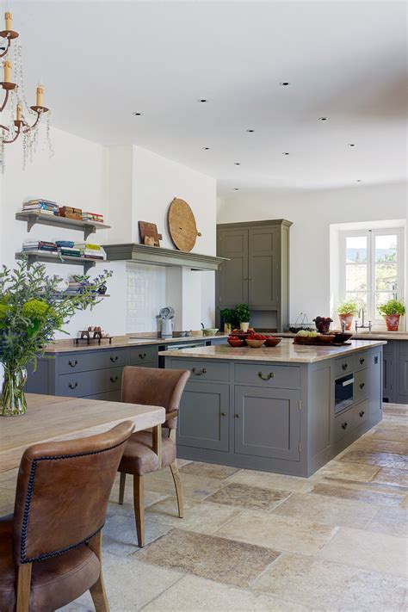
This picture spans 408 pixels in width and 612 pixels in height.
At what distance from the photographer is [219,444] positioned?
171 inches

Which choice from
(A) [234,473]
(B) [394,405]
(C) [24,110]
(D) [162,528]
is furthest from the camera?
(B) [394,405]

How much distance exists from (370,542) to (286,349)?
2034mm

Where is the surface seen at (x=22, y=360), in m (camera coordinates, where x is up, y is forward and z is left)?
(-0.22, 2.35, 0.73)

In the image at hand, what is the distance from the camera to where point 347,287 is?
8.65m

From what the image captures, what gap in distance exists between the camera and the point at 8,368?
2361mm

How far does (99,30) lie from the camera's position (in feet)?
12.1

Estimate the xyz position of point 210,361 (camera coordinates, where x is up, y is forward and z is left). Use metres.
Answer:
(-0.42, 4.39, -0.05)

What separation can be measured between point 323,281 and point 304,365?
4.64 m

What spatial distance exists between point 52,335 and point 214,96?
3095 millimetres

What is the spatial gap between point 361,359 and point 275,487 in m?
2.03

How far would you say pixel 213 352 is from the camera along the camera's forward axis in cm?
452

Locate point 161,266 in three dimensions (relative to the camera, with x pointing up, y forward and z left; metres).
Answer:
(0.49, 7.33, 0.53)

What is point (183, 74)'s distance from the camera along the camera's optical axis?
4.35 m

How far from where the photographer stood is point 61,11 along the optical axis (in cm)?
346

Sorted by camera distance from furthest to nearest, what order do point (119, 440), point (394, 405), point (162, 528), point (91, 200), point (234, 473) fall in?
point (394, 405) > point (91, 200) > point (234, 473) > point (162, 528) > point (119, 440)

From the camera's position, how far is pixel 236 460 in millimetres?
4281

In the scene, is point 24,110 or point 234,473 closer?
point 234,473

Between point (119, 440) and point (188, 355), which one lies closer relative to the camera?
point (119, 440)

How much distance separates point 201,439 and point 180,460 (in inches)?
9.8

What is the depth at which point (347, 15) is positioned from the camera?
3471mm

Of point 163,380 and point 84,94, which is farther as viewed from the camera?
point 84,94

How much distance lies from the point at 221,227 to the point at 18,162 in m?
4.06
